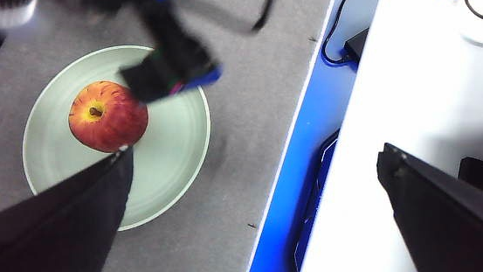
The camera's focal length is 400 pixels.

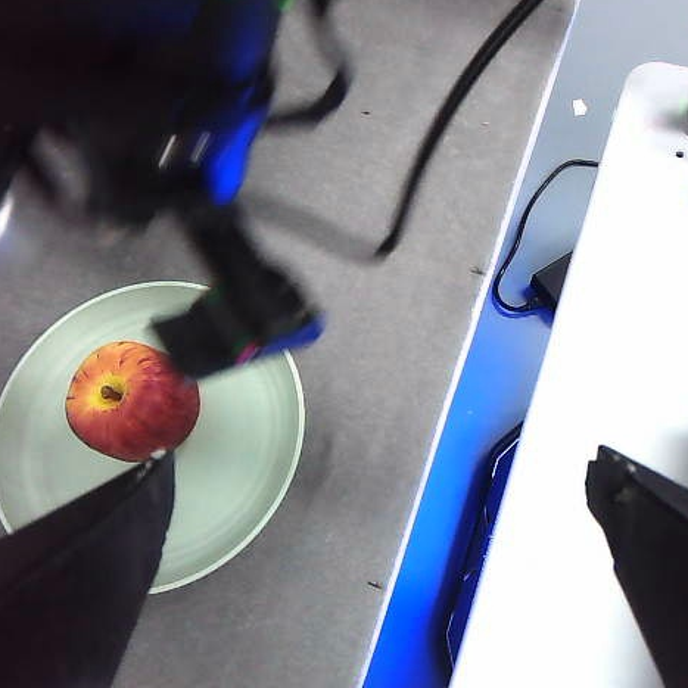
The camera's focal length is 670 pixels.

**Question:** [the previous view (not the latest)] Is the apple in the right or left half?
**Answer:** left

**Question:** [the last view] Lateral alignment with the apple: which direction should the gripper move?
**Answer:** left

